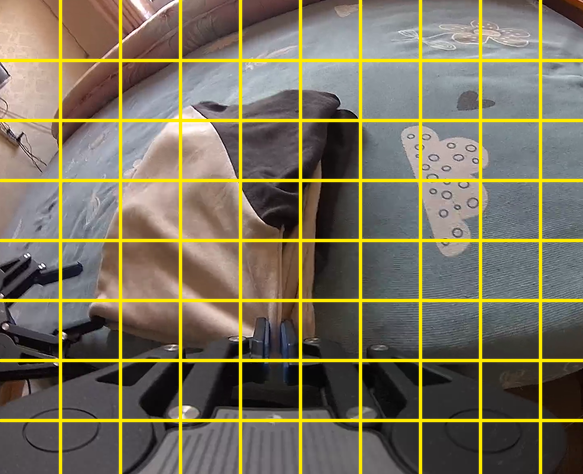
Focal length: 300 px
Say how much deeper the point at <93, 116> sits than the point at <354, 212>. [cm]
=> 85.0
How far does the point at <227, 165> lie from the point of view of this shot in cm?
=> 23.3
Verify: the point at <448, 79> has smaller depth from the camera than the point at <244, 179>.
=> No
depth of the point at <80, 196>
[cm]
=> 50.9
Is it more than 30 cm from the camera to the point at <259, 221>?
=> No
